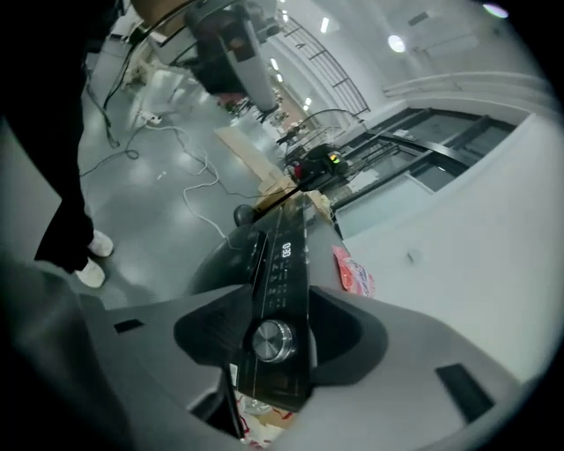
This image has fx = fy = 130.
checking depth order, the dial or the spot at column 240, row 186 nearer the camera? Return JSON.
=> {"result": "dial"}
